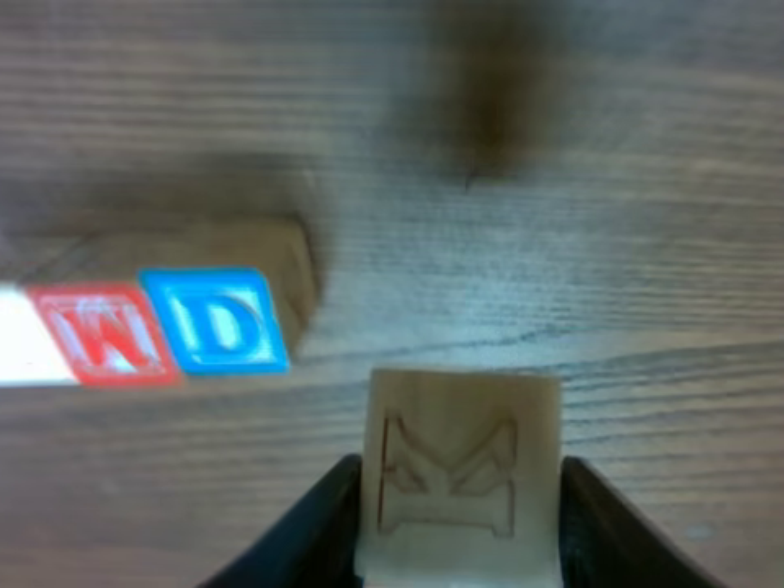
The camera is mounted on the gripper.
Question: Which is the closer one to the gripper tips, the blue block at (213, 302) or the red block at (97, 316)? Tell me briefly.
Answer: Pretty sure it's the blue block.

